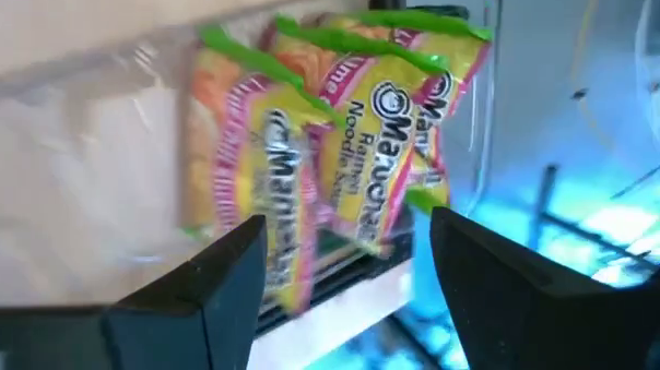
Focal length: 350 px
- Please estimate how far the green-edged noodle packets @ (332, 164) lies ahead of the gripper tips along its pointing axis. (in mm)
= 90
